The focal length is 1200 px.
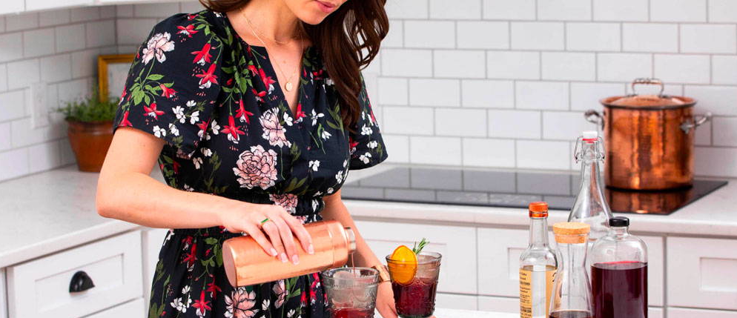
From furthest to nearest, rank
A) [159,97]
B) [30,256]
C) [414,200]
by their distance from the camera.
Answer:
[414,200] > [30,256] > [159,97]

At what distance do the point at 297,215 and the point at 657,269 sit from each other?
1.35 metres

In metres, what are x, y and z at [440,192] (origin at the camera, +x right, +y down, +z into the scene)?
(0.22, 0.10, 3.59)

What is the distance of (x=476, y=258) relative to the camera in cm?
338

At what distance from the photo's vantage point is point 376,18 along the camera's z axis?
2254mm

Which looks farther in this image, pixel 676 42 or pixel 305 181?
pixel 676 42

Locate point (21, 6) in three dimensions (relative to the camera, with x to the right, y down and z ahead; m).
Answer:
(-0.96, -0.42, 3.30)

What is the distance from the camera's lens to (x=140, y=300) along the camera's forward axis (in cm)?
330

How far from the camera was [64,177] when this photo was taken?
12.6ft

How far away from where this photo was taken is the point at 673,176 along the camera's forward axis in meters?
3.52

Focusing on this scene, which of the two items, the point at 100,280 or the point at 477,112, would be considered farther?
the point at 477,112

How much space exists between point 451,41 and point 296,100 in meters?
1.82

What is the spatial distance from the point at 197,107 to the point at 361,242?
1.53ft

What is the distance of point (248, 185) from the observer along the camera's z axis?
6.99ft

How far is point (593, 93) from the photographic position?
12.6 ft

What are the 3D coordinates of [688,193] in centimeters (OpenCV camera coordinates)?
(92, 10, 349)

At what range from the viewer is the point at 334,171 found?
2.20 meters

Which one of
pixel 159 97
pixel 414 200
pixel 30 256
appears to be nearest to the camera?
pixel 159 97

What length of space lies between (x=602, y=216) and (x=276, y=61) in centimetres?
67

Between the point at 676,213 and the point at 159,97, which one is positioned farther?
the point at 676,213

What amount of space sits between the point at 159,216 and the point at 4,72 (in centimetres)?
212

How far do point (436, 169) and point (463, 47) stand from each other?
1.36ft

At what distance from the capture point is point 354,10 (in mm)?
2241
